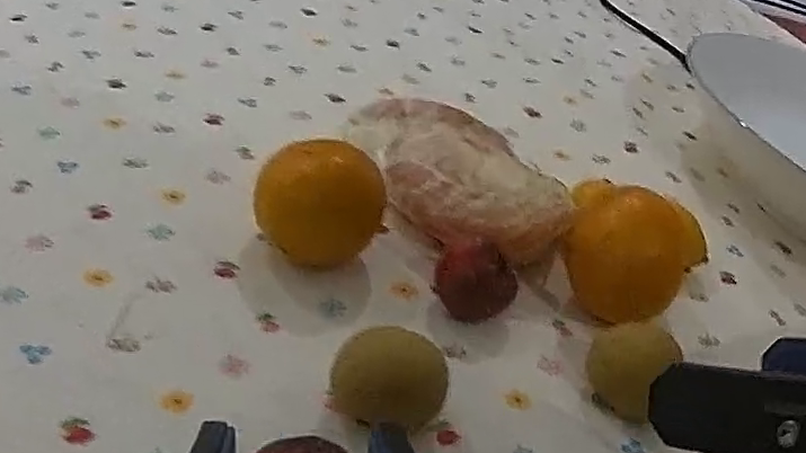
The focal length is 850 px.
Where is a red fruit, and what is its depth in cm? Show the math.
Position in the image: (475, 282)
Opposite edges: (447, 245), (497, 315)
Size in the image = √((497 − 447)² + (315 − 245)²) = 86 px
Actual size ≈ 2.5 cm
Distance from the camera = focal length × actual size ÷ size in the image = 850 × 2.5 ÷ 86 = 24.7 cm
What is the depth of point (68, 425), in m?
0.189
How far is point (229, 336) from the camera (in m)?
0.222
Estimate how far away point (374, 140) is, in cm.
29.8
